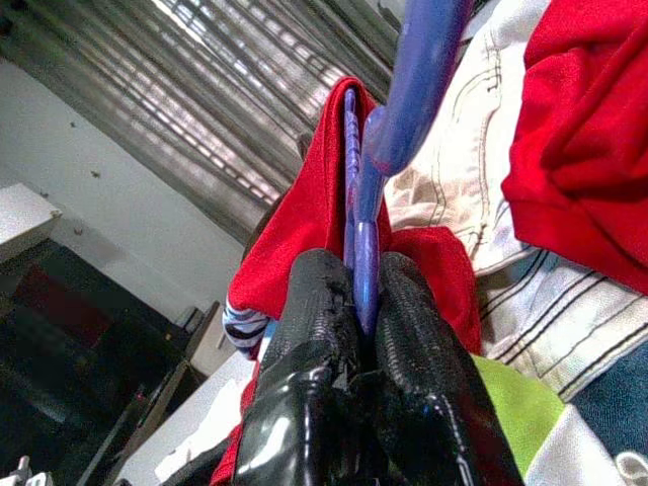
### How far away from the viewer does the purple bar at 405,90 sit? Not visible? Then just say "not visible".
Roughly 5.3 cm from the viewpoint.

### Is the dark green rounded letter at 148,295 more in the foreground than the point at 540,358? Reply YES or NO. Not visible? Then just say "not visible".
not visible

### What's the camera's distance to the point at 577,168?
It's 15.4 cm away.

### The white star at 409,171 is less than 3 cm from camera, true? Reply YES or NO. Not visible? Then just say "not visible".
not visible

